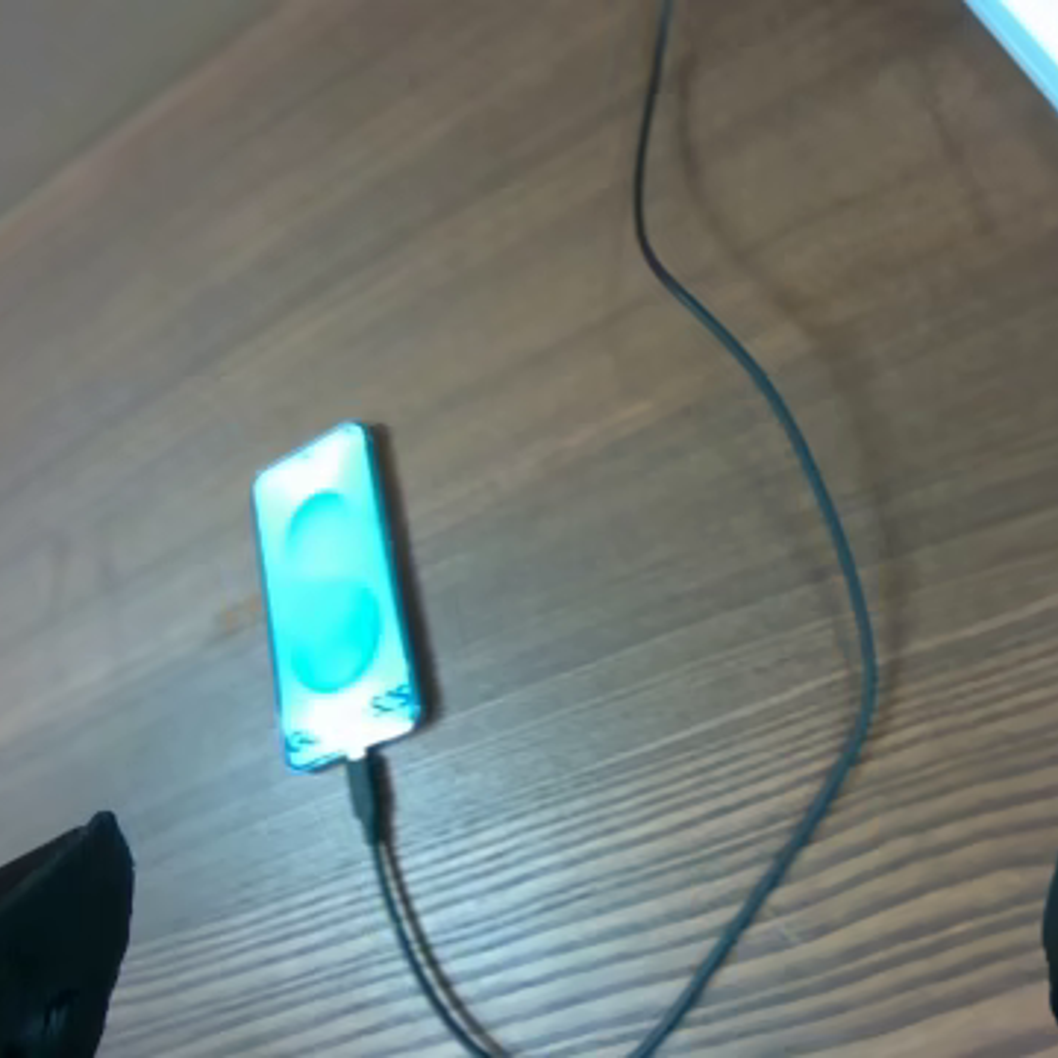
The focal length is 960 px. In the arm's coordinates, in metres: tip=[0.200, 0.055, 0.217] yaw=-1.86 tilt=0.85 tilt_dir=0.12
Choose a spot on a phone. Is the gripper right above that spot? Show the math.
Phone: at (318, 498)
Going straight down, the gripper lands at: (899, 867)
Error right in the picture ≈ -0.235 m
Error up in the picture ≈ 0.156 m
Picture right, in the arm's axes = (cos(yaw), sin(yaw)) = (cos(-1.86), sin(-1.86)) = (-0.285, -0.958)
Picture up, in the arm's axes = (-sin(yaw), cos(yaw)) = (0.958, -0.285)
Move = error right * picture right + error up * picture up = -0.235 * (-0.285, -0.958) + 0.156 * (0.958, -0.285) = (0.216, 0.181) m
New position = tip + move = (0.200, 0.055) + (0.216, 0.181) = (0.416, 0.236) m
Distance to move = sqrt(0.216^2 + 0.181^2) = 0.282 m
Lined up (within 0.02 m)? 0.282 >= 0.02, so no
